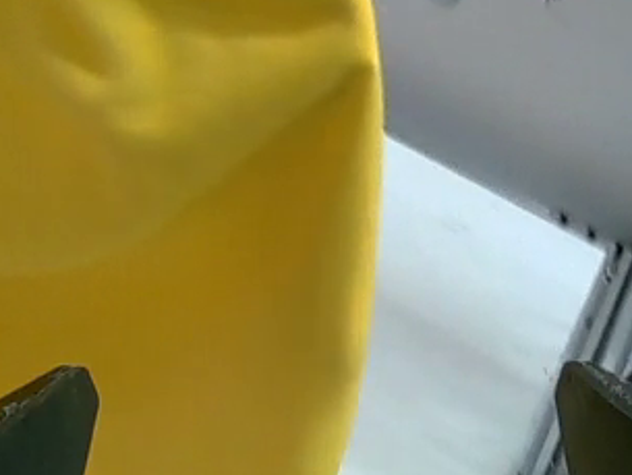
Input: point (585, 347) vs point (425, 129), which is further away
Tell me briefly.
Output: Point (425, 129) is the farther one.
Input: Find the depth of point (463, 434). Measure in cm. Tell me briefly.
Output: It's roughly 59.1 cm from the lens.
Input: What distance is point (467, 200) from the camera at? Measure in cm. Tell me briefly.
Output: About 74.9 cm from the camera.
Input: Which is nearer in depth, point (548, 351) or point (413, 40)? Tell me briefly.
Output: Point (548, 351), it seems.
Input: Give the depth of point (456, 465) relative to the camera. Measure in cm. Tell me briefly.
Output: 57.4 cm or so.
Input: Estimate the real-world distance between point (413, 40) and point (425, 129). Measure in cm. Tell me briefly.
Output: Estimated: 9.7 cm.
